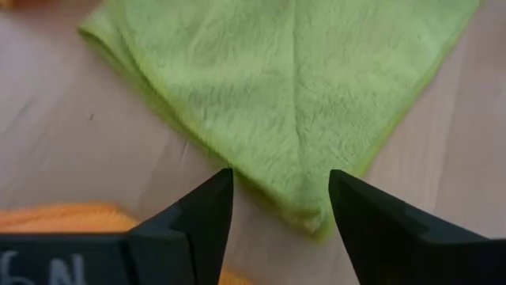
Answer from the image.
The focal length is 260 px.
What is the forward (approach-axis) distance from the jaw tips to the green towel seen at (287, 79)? Still 1.5 in.
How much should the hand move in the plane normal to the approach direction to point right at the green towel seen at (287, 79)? Shift 0.2 in to the right and 1.6 in up.
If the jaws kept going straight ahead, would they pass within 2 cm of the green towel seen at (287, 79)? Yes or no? no
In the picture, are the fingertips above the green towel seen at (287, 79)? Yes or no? No.
